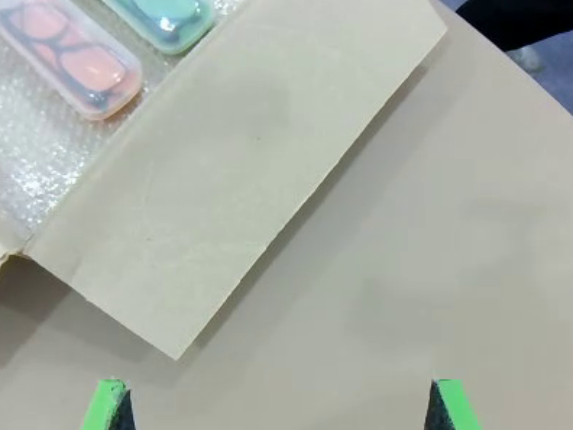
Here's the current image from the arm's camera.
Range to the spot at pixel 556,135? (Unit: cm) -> 44.5 cm.
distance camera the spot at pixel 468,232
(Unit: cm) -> 41.9 cm.
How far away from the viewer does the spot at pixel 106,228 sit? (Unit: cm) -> 30.9 cm.
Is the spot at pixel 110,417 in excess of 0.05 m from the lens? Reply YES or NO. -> YES.
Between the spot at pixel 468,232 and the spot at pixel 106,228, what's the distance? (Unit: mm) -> 283 mm.
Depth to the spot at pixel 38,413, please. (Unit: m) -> 0.364 m.
